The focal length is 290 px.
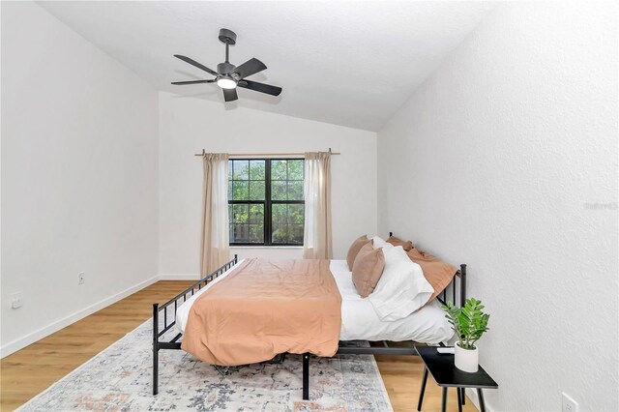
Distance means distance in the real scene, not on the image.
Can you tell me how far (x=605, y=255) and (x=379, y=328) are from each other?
1302 mm

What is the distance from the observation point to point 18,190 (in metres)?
2.57

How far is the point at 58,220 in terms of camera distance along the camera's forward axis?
2971 mm

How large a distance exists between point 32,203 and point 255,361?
2.54 m

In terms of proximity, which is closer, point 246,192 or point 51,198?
point 51,198

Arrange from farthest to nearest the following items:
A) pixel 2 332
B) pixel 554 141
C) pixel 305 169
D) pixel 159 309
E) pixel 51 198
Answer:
pixel 305 169
pixel 51 198
pixel 2 332
pixel 159 309
pixel 554 141

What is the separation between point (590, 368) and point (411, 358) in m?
1.47

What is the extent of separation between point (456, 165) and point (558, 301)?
1.15 m

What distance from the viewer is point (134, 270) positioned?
13.8ft

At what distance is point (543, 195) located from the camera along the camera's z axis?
1.36 meters

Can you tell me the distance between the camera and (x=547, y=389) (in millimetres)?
1330

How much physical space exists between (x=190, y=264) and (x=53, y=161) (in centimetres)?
245

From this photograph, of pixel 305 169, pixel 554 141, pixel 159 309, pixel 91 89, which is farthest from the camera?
pixel 305 169

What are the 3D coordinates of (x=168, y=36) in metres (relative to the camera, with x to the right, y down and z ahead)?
(-1.37, -1.66, 2.87)

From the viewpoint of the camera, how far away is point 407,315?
2.03 metres

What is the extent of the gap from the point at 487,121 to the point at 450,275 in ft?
3.45

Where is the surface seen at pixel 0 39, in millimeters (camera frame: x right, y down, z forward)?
(-2530, -1366, 2406)

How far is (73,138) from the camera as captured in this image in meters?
3.14

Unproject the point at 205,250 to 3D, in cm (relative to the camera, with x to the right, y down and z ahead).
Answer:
(-166, 70, 468)

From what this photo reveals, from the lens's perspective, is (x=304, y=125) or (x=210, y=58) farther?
(x=304, y=125)

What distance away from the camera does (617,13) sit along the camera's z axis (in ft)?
3.40

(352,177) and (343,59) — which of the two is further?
(352,177)

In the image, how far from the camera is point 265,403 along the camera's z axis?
1867mm
